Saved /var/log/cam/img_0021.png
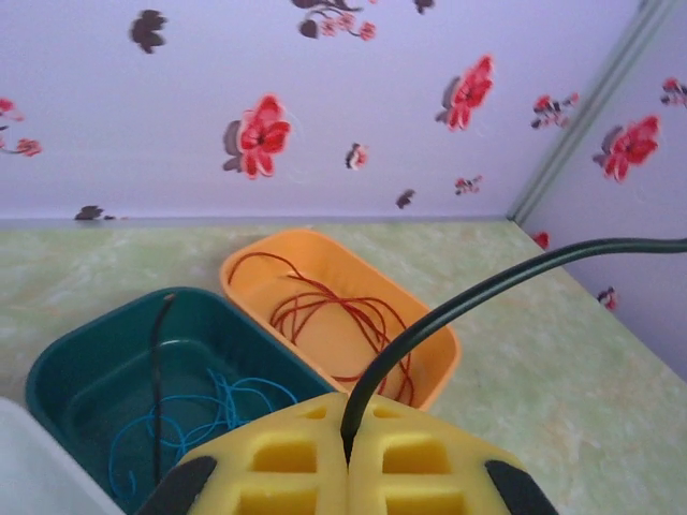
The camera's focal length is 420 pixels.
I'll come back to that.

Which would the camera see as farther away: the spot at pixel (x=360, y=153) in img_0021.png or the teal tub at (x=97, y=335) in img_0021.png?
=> The spot at pixel (x=360, y=153) in img_0021.png lies farther out.
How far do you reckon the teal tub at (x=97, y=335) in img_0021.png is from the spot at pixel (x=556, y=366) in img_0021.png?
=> Around 54.0cm, point to point.
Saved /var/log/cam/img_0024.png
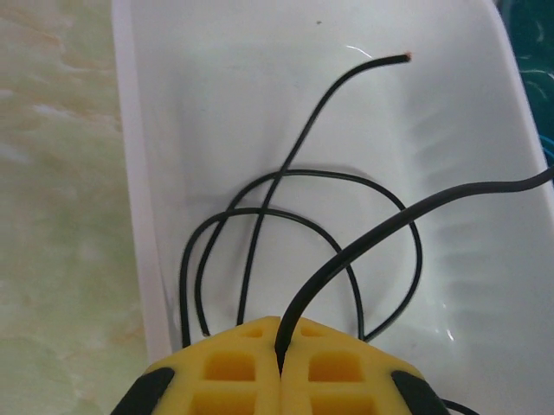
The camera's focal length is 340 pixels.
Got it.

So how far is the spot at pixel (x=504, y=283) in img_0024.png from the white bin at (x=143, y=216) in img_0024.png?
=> approx 16.1cm
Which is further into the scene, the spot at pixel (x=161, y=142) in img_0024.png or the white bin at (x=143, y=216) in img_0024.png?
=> Farther: the spot at pixel (x=161, y=142) in img_0024.png
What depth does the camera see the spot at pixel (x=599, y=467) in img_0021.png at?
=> The camera is 45.4cm from the spot at pixel (x=599, y=467) in img_0021.png.
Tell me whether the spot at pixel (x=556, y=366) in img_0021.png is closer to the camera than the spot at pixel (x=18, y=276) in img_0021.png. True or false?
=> False
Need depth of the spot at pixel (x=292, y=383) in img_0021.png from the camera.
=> The spot at pixel (x=292, y=383) in img_0021.png sits about 36.7cm away.
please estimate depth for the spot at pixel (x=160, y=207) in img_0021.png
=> It's roughly 56.2cm from the lens.
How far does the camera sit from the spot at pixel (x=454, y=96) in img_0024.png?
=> It's roughly 17.2cm from the lens.
